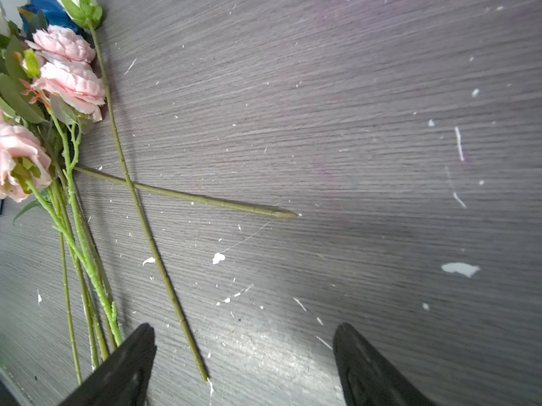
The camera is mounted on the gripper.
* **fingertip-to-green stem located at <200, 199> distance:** 11.3 centimeters
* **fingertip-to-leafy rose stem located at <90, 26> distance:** 39.8 centimeters
